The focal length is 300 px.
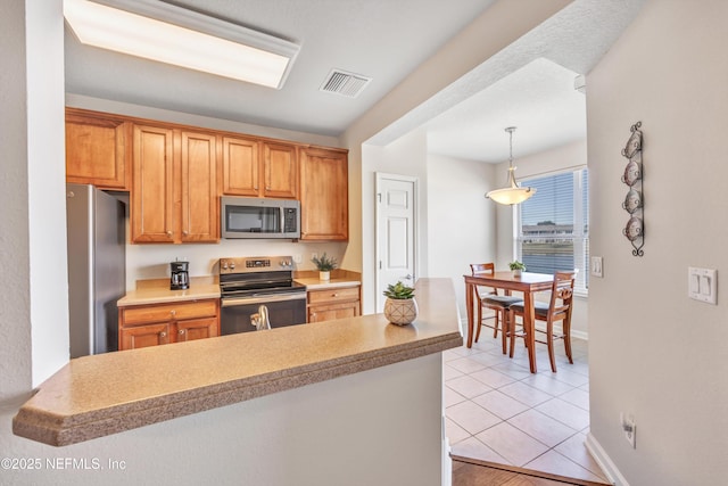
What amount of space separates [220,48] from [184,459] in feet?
7.36

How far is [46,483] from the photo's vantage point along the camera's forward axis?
60cm

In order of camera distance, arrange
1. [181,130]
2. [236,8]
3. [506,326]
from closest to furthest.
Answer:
[236,8], [181,130], [506,326]

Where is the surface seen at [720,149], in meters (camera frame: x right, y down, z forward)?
(1.16, -0.30, 0.99)

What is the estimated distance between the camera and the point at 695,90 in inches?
42.5

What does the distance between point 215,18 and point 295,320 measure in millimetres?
2325

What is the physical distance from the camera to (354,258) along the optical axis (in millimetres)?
3391

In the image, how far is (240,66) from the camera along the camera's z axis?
2197 millimetres

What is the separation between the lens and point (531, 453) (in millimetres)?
1878

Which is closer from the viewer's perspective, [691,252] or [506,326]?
[691,252]

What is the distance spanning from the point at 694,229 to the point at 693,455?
2.71ft

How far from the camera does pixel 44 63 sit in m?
0.64

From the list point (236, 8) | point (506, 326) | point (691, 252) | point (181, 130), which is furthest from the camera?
point (506, 326)

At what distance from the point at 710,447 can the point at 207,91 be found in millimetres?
3528

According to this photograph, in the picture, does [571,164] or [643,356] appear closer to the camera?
[643,356]

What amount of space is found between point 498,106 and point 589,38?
1.55 meters

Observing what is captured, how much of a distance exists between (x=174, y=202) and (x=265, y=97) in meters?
1.23

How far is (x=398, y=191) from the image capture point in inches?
135

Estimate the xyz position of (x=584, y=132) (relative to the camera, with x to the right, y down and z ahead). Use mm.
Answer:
(2708, -1358, 3738)

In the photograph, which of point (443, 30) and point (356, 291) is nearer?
point (443, 30)

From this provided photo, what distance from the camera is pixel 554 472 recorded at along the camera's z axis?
1703 mm

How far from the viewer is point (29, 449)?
1.94ft

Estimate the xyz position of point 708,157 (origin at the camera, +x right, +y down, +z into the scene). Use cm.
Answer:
(118, -29, 104)
